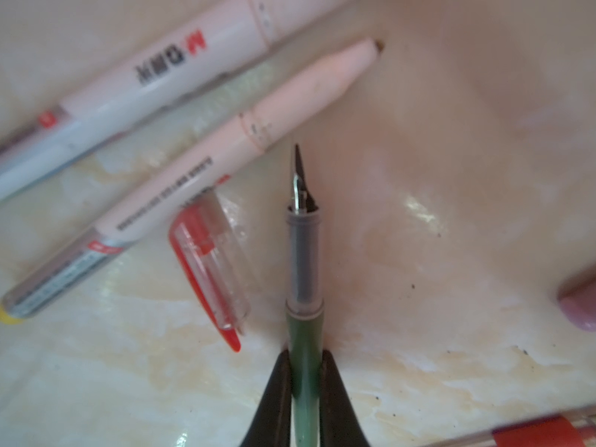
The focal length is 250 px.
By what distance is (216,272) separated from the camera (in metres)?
0.079

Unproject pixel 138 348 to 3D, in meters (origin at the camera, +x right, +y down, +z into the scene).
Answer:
(-0.061, 0.045, 0.098)

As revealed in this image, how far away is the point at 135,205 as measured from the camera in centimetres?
6.2

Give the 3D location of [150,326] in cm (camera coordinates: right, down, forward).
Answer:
(-5.3, 3.5, 9.2)

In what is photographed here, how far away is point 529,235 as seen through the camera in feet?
0.226

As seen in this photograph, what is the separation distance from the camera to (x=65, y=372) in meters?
0.107

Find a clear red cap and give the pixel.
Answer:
[208, 263]

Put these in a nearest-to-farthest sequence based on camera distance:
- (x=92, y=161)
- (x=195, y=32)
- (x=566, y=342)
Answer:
(x=195, y=32) → (x=92, y=161) → (x=566, y=342)

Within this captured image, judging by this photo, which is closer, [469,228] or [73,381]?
[469,228]

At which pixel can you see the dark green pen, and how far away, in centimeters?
(303, 270), 7.0 centimeters

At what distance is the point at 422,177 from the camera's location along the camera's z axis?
6.3 cm

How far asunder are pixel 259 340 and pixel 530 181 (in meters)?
0.094

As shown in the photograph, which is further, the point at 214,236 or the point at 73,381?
the point at 73,381

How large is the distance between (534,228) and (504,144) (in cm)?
2.7

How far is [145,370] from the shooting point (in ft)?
0.341

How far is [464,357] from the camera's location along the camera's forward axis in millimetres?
92

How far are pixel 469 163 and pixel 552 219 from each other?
3.0 centimetres

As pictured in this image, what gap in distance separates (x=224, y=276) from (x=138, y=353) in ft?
0.175

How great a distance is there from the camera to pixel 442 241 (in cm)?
7.1
